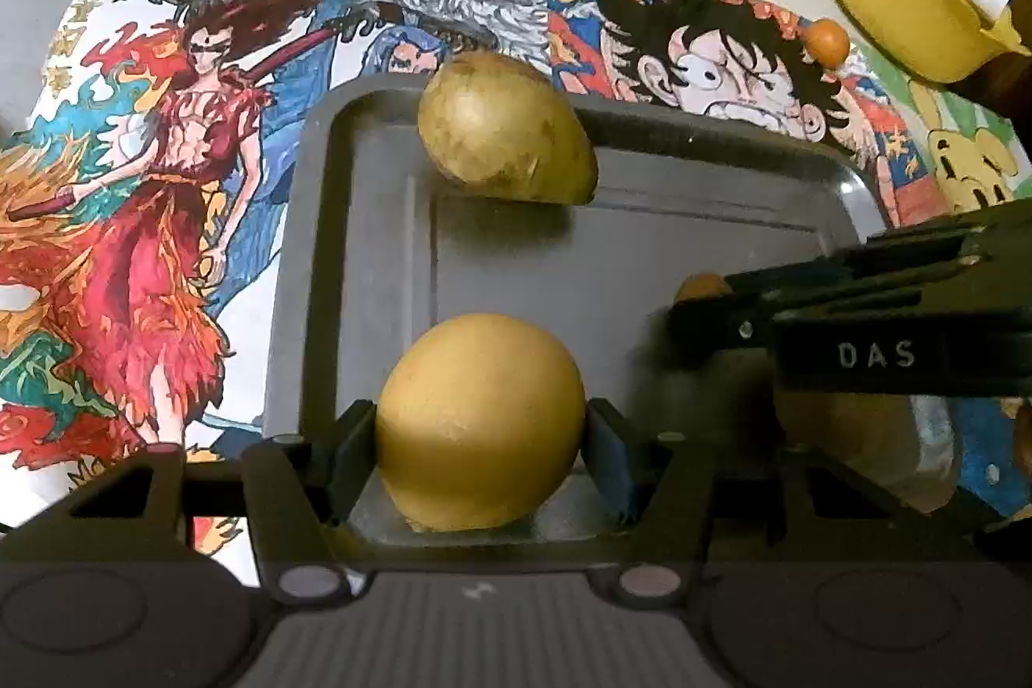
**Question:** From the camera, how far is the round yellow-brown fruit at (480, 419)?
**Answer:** About 13.0 cm.

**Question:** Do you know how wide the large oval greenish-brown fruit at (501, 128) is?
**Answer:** About 6.5 cm.

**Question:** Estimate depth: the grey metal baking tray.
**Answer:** About 19.1 cm.

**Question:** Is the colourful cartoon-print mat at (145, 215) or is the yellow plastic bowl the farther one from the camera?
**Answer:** The yellow plastic bowl.

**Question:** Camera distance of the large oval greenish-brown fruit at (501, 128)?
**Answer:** About 20.0 cm.

